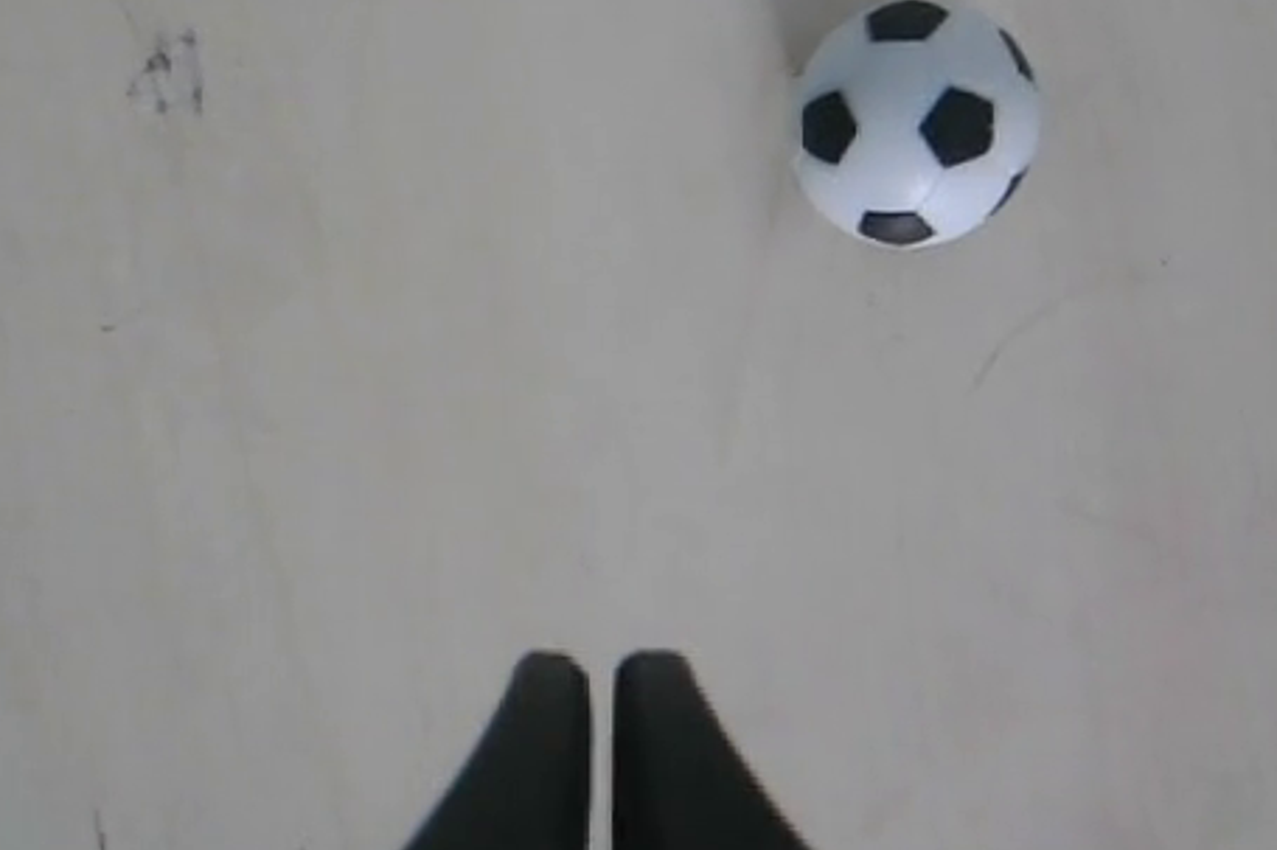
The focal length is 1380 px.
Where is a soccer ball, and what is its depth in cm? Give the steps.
Pixel: (919, 96)
Opposite edges: (917, 1), (917, 248)
Apparent size = 248 − 1 = 247 px
Physical size ≈ 3.4 cm
Distance from the camera = focal length × physical size / apparent size = 1380 × 3.4 / 247 = 19.0 cm
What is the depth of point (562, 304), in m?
0.214
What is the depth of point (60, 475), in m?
0.206
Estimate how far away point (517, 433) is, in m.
0.216
